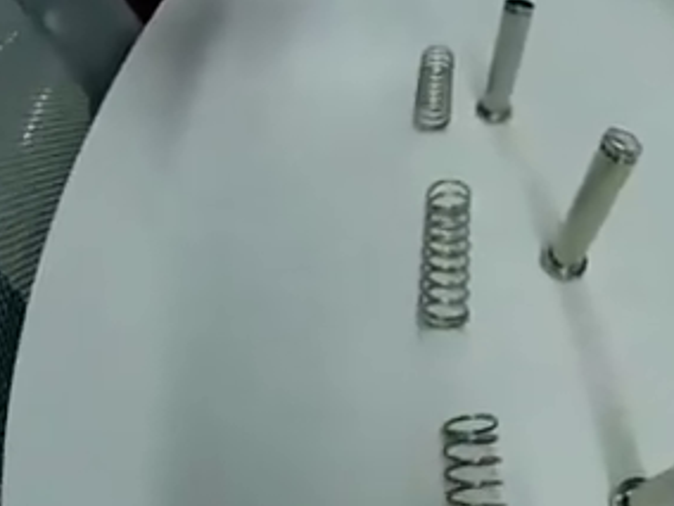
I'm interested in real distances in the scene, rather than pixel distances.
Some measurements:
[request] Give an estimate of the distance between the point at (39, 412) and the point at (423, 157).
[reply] 170 mm
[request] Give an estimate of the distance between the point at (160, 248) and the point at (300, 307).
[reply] 61 mm
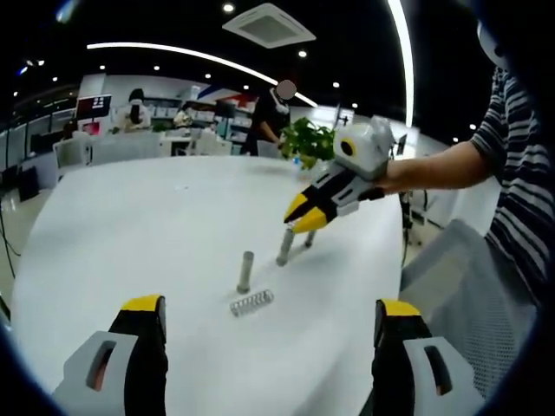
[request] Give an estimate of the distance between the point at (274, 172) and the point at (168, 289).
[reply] 871 mm
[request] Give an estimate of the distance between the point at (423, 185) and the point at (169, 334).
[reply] 420 mm
